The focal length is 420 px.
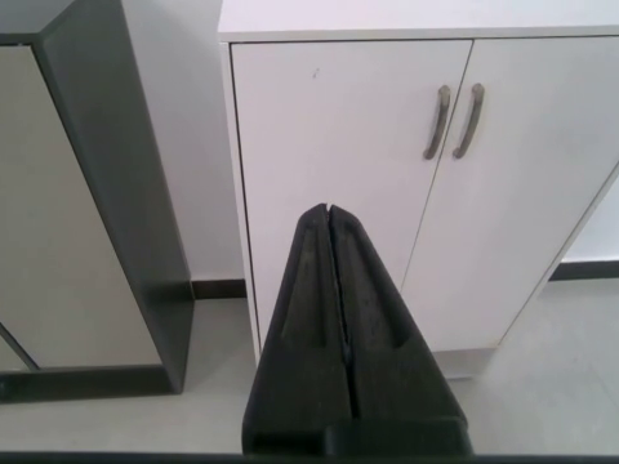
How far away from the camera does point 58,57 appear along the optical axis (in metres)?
0.466

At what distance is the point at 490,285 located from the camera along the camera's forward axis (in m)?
0.803

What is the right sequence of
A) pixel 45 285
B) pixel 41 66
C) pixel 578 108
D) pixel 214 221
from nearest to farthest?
pixel 41 66, pixel 578 108, pixel 45 285, pixel 214 221

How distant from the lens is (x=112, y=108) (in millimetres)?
629

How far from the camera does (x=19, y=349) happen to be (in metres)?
0.800

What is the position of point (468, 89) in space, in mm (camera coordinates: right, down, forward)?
(193, -173, 519)

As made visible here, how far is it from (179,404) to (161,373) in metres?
0.122

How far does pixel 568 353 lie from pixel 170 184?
3.605 feet

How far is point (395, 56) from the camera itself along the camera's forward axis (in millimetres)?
476

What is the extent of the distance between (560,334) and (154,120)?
1163 millimetres

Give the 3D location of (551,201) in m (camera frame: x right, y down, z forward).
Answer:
(0.378, -0.047, 0.669)

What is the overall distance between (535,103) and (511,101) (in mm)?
35

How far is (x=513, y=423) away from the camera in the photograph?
3.261 feet

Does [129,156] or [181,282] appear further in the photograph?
[181,282]

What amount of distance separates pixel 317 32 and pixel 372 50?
0.064m

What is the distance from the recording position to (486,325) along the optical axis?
904mm

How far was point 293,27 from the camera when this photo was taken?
44.8 centimetres

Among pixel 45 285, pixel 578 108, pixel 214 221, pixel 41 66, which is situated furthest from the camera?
pixel 214 221

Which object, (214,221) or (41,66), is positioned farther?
(214,221)

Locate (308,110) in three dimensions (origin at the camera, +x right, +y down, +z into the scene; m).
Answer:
(-0.001, -0.147, 0.511)

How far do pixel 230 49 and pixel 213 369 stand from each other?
2.682 feet

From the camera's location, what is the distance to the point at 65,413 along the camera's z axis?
0.947 meters

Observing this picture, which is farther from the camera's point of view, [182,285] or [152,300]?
[182,285]
